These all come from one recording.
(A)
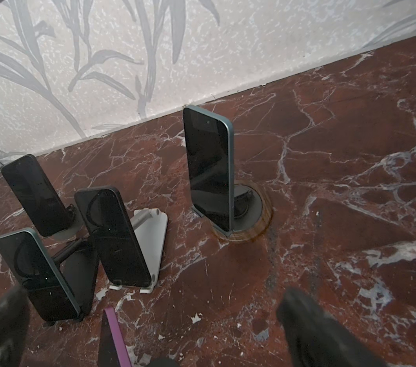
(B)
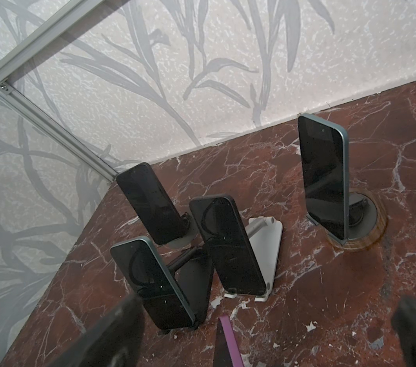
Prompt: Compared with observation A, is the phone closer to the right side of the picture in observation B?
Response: Yes.

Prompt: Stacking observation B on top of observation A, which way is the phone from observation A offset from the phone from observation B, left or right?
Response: Left.

